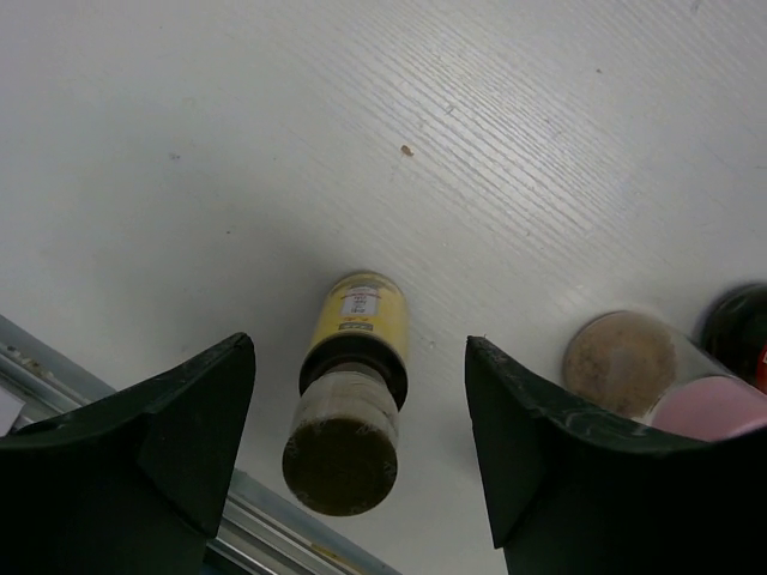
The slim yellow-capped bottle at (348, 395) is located 3.3 cm from the end effector's fingertips.
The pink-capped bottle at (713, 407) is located 13.2 cm from the end effector's fingertips.
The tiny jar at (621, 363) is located 14.4 cm from the end effector's fingertips.
